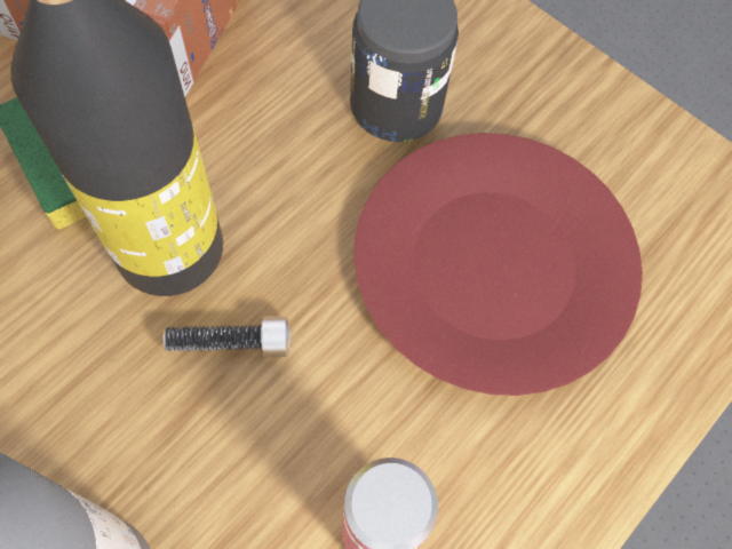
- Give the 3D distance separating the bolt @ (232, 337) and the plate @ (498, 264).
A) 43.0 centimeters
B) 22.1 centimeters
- B)
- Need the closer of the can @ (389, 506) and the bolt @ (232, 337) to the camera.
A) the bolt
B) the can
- B)
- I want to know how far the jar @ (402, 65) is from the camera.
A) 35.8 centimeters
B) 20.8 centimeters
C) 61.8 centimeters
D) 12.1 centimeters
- C)
